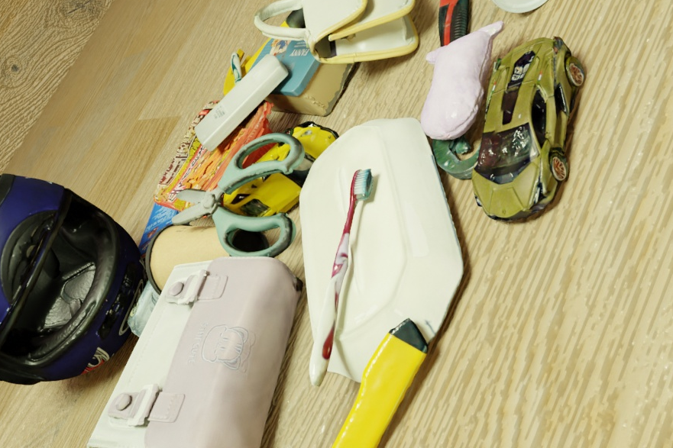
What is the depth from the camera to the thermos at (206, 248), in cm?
77.2
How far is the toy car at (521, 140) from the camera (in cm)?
53.1
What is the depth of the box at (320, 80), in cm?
87.9
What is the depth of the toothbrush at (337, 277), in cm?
55.6
